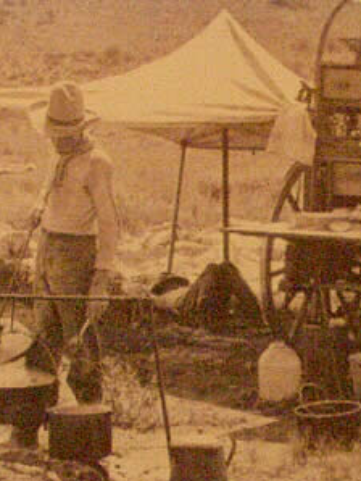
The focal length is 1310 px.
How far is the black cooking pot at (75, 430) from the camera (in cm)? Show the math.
Opposite edges: (47, 433), (112, 433)
Actual size ≈ 29.4 cm
Size in the image = 112 - 47 = 65 px
Distance from the camera = focal length * actual size / size in the image = 1310 * 29.4 / 65 = 592.5 cm
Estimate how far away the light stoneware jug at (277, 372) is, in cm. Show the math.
Opposite edges: (279, 340), (279, 404)
Actual size ≈ 38.9 cm
Size in the image = 404 - 340 = 64 px
Distance from the camera = focal length * actual size / size in the image = 1310 * 38.9 / 64 = 796.2 cm
